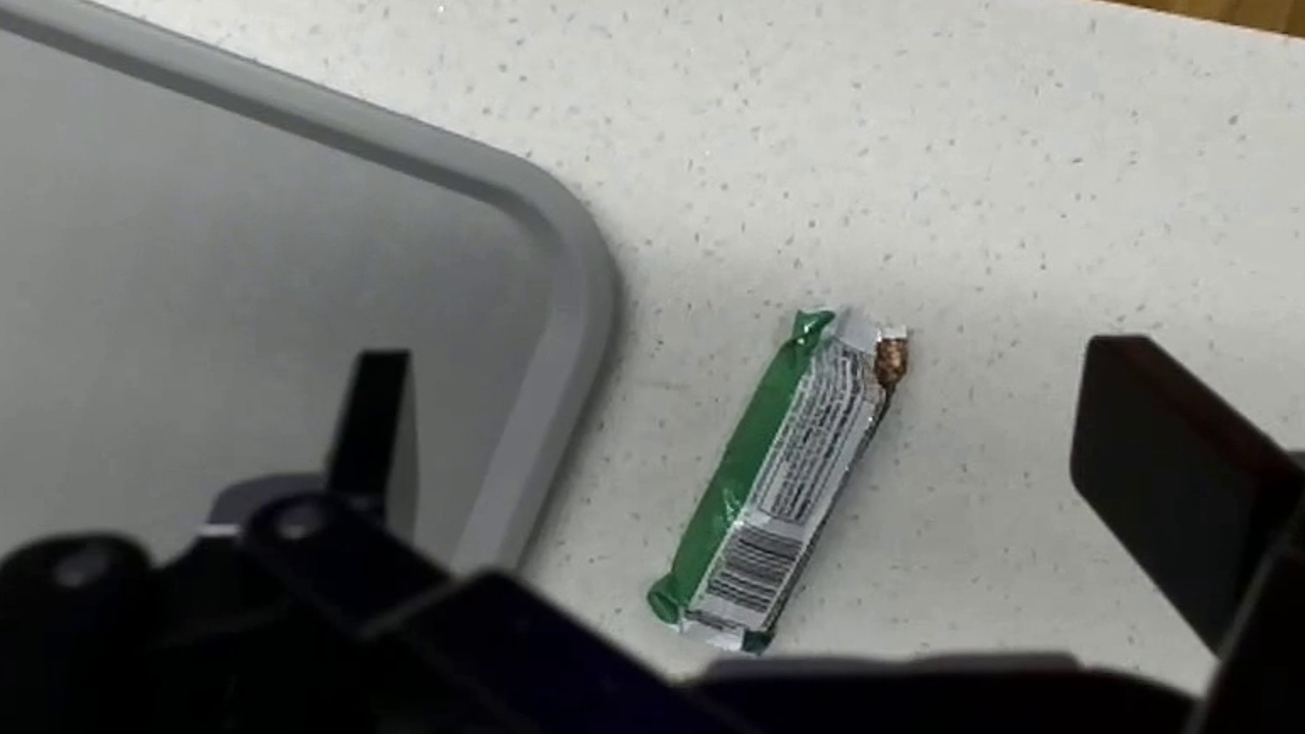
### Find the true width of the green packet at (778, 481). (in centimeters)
4.2cm

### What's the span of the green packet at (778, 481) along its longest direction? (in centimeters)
13.1cm

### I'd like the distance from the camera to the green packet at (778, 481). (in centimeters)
43.0cm

